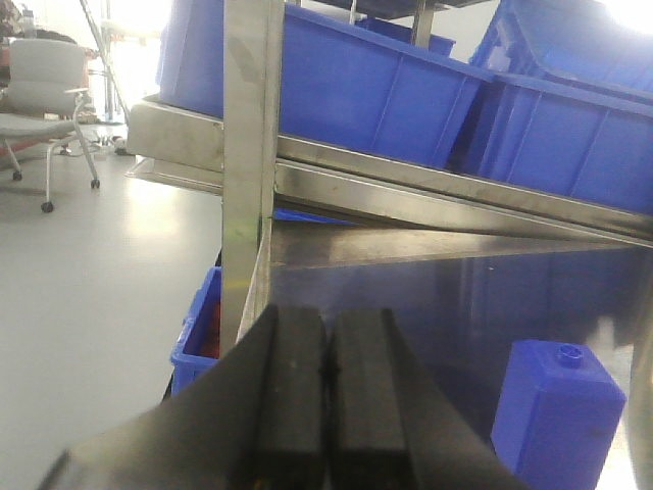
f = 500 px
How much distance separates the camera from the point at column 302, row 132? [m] about 0.72 metres
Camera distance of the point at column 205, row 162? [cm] about 64 centimetres
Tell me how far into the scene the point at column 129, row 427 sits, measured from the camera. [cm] about 7 centimetres
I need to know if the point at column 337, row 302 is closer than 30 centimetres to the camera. nope
